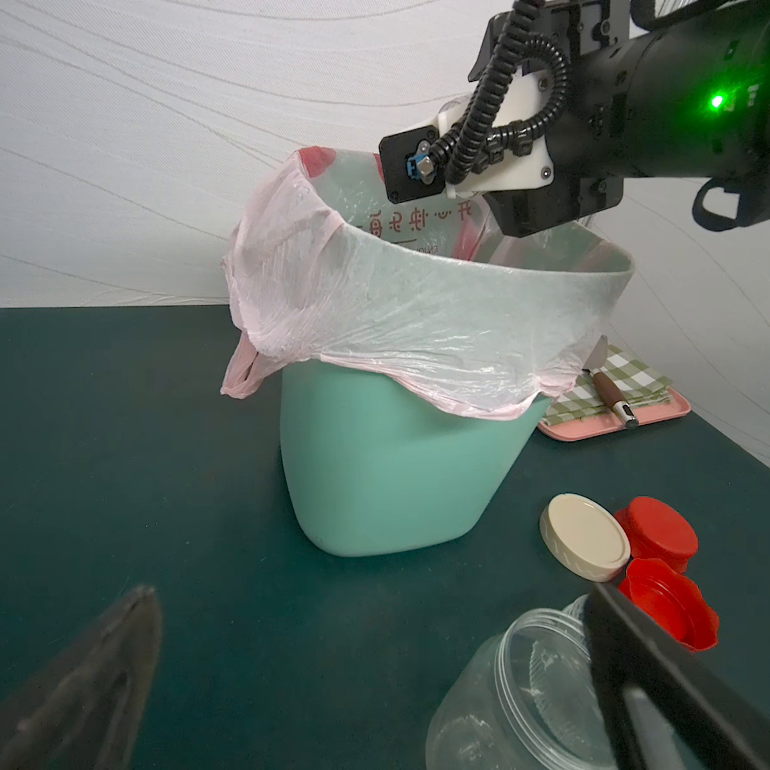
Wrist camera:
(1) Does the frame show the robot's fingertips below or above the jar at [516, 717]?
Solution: above
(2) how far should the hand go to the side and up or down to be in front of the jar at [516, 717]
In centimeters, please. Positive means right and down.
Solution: [+6.5, +12.8]
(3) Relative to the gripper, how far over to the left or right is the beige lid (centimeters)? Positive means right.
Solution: +20.2
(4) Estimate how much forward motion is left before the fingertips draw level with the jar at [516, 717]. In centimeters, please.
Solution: 4.4
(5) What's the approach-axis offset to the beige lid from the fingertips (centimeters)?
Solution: 24.2
